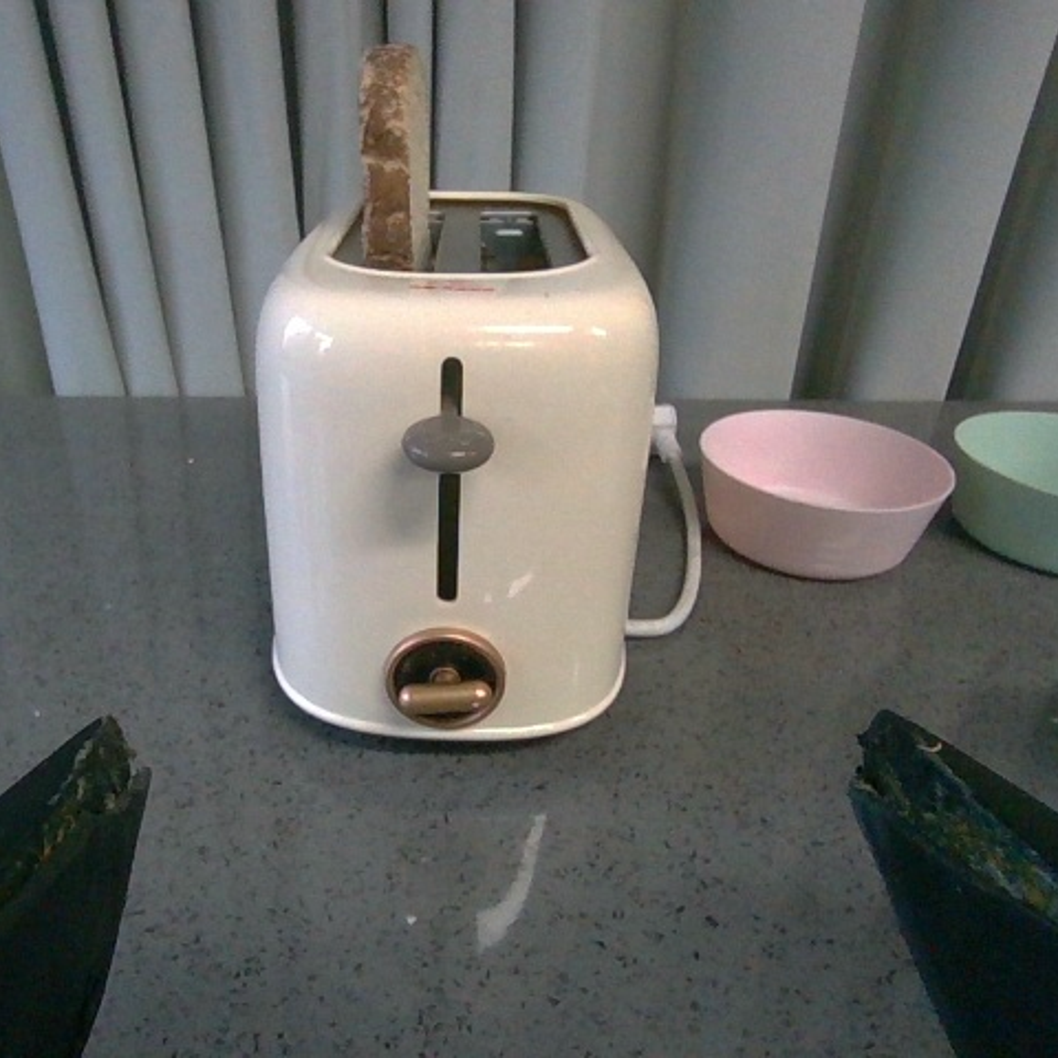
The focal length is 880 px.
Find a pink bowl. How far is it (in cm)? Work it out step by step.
Location: (776, 508)
Opposite edges: (706, 494), (948, 494)
Apparent size = 948 - 706 = 242 px
True size ≈ 10.8 cm
Distance from the camera = focal length · true size / apparent size = 880 · 10.8 / 242 = 39.3 cm
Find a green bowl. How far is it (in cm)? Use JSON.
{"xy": [1030, 494], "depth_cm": 40.3}
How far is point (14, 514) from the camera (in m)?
0.482
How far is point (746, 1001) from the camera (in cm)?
23.4
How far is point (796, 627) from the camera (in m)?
0.384
